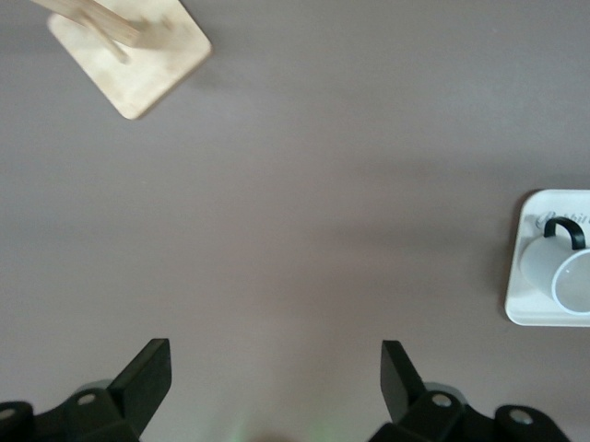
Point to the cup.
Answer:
(567,276)

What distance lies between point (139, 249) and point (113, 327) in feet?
0.50

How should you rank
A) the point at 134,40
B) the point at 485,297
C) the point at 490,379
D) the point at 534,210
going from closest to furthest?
the point at 134,40 < the point at 534,210 < the point at 485,297 < the point at 490,379

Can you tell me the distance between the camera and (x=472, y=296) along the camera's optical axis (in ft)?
1.87

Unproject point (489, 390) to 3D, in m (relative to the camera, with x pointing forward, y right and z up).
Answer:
(0.615, 0.332, -0.289)

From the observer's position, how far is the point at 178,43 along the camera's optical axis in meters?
0.48

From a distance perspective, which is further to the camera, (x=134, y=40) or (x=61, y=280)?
(x=61, y=280)

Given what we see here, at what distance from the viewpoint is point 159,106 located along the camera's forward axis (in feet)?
1.66

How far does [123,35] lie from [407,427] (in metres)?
0.52

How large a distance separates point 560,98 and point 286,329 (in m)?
0.53

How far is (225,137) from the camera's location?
1.691 feet

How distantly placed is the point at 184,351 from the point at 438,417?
585 mm

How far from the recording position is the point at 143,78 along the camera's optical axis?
48.8 cm

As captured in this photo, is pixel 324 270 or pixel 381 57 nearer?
pixel 381 57

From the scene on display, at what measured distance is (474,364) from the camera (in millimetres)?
602

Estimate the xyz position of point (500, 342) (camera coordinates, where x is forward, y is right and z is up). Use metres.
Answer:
(0.590, 0.337, -0.195)

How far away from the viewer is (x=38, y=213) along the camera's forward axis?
1.809 ft

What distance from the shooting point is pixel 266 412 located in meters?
0.64
